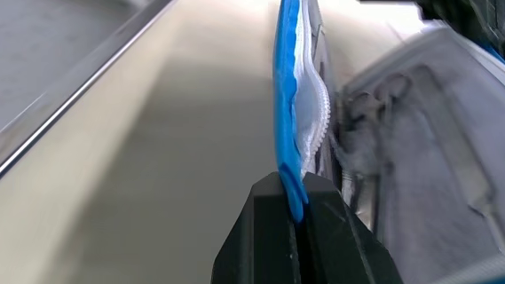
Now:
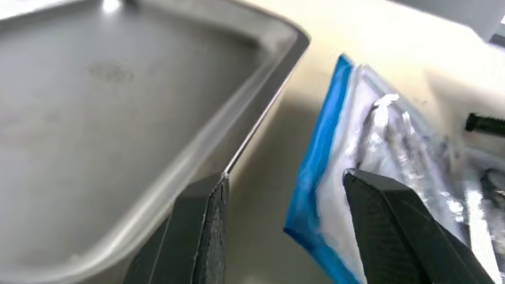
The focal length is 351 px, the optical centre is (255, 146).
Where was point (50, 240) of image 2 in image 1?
out of view
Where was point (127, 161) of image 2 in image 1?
out of view
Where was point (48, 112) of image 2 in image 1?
out of view
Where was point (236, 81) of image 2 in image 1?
[95, 42]
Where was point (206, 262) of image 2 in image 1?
on the gripper
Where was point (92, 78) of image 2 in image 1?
out of view
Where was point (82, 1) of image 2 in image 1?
out of view
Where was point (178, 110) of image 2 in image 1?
[16, 82]
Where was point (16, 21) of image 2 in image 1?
out of view
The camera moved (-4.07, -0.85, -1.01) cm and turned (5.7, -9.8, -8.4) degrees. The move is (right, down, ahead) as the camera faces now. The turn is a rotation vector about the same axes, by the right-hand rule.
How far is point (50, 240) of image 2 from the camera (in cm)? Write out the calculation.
In image 1: out of view, so can't triangulate
Depth ~ 12.4 cm
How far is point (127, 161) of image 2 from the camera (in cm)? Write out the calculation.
In image 1: out of view, so can't triangulate
Depth ~ 16.6 cm
